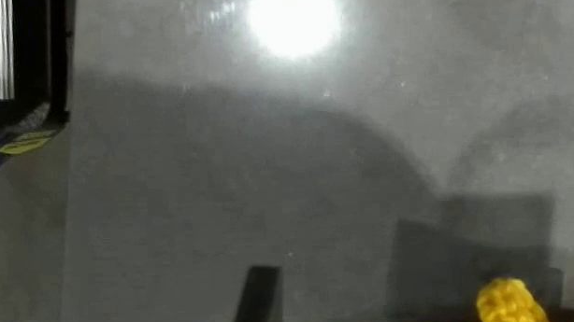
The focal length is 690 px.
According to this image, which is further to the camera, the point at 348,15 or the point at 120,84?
the point at 120,84

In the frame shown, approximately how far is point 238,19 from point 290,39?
1.9 centimetres

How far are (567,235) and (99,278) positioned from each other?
172 millimetres

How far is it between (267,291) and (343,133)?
0.344 feet

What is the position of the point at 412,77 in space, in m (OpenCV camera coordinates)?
(0.042, -0.027, 0.226)

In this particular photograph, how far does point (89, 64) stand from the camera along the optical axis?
0.843ft

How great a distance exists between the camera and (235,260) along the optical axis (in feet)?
0.824

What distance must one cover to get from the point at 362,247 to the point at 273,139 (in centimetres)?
4.9

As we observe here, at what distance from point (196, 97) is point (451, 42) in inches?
3.53

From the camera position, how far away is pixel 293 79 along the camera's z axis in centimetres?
23.7

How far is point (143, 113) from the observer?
0.254 m

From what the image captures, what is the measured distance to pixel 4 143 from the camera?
0.426 m

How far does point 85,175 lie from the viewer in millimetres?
263

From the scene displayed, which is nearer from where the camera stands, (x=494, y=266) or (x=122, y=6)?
(x=494, y=266)

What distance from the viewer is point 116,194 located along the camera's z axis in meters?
0.261

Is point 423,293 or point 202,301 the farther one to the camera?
point 202,301

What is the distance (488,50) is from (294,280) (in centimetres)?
10.3

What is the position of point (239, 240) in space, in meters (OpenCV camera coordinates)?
(-0.017, 0.029, 0.250)

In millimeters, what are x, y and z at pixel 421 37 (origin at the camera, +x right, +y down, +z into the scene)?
(44, -40, 224)

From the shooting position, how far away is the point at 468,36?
0.220 meters

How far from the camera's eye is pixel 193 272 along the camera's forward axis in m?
0.256
